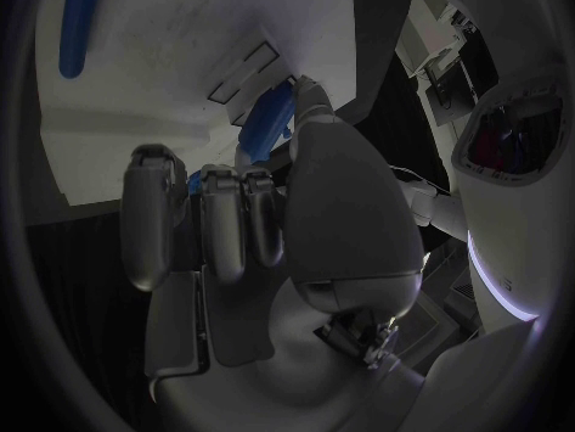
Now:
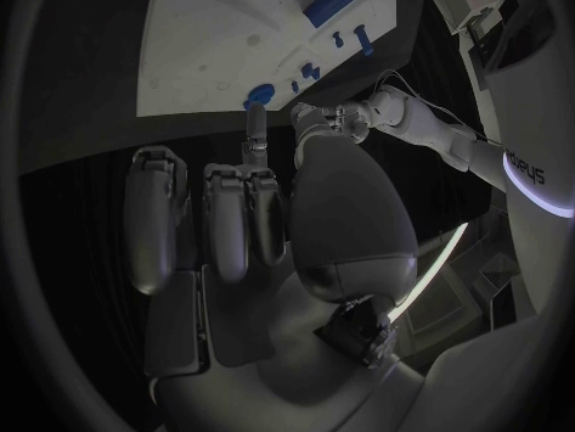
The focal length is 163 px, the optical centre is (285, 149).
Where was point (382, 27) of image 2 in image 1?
[338, 102]
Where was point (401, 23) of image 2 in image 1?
[360, 92]
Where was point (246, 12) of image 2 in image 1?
[156, 132]
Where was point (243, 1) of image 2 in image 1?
[153, 117]
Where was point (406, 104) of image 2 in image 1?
hidden
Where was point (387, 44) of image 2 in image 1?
[343, 112]
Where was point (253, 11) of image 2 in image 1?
[168, 125]
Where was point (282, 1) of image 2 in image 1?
[205, 108]
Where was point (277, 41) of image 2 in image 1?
[210, 140]
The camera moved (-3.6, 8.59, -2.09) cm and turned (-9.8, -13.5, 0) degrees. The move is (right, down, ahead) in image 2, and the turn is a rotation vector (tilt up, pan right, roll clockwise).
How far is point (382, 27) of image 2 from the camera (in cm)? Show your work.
In image 1: (338, 102)
Lens distortion: too large to triangulate
Depth ≈ 27.0 cm
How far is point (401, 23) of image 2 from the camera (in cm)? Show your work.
In image 1: (360, 92)
Lens distortion: too large to triangulate
Depth ≈ 27.7 cm
